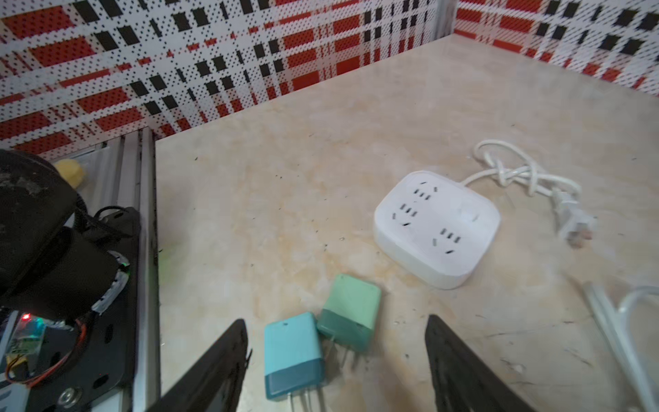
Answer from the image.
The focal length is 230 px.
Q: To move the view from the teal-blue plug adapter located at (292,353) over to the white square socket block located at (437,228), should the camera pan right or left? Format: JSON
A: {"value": "right"}
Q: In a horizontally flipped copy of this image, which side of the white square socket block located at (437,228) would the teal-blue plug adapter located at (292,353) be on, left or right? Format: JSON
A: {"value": "right"}
